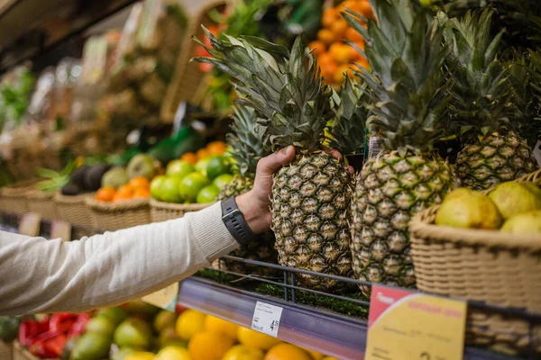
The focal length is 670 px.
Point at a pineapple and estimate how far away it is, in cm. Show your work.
Pixel: (311, 166)
Endpoints: (259, 39), (336, 289)
Size in pixels = sqrt((336 - 259)^2 + (289 - 39)^2) = 262 px
Real size ≈ 33.3 cm
Depth = focal length * real size / size in pixels = 670 * 33.3 / 262 = 85.2 cm
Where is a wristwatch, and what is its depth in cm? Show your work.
Pixel: (236, 222)
Endpoints: (224, 200), (247, 244)
Size in pixels = sqrt((247 - 224)^2 + (244 - 200)^2) = 50 px
Real size ≈ 6.8 cm
Depth = focal length * real size / size in pixels = 670 * 6.8 / 50 = 91.1 cm
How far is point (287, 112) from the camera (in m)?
0.853
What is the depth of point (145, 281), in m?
0.911
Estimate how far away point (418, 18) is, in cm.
72.2
